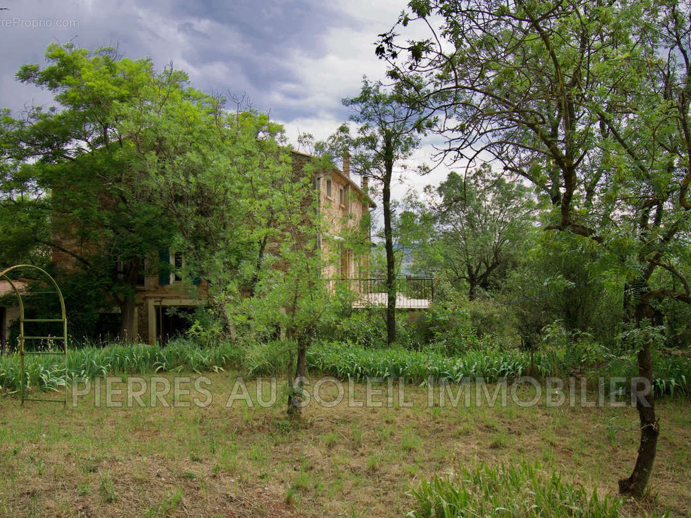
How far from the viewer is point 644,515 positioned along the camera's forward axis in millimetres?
3602

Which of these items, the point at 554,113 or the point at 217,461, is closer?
the point at 217,461

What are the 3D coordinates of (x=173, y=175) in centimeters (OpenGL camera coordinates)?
(-412, 201, -1176)

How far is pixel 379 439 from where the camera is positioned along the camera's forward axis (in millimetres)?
5673

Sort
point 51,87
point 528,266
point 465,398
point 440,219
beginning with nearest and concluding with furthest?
point 465,398 → point 528,266 → point 51,87 → point 440,219

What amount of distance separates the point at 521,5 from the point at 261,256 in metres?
9.36

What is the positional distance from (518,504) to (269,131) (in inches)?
467

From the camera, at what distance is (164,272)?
1605 cm

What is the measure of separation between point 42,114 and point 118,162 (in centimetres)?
352

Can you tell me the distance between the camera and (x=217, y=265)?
455 inches

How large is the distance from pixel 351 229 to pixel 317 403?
4.06 meters

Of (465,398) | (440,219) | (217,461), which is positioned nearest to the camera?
(217,461)

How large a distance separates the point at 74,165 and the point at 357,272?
9304mm

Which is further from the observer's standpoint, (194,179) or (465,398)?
(194,179)

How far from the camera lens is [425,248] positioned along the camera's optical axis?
36.3 feet

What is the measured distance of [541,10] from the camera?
4.16m

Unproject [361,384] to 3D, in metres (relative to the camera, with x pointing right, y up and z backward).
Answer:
(0.28, -2.15, -8.32)

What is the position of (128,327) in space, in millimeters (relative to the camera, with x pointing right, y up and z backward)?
(-7008, -2209, -15921)

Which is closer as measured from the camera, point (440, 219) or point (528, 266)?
point (528, 266)

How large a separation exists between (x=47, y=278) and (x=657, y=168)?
15.7 metres

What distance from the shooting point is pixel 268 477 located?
15.0 feet

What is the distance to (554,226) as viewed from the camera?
4091 mm

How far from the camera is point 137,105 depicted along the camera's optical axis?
1312 cm
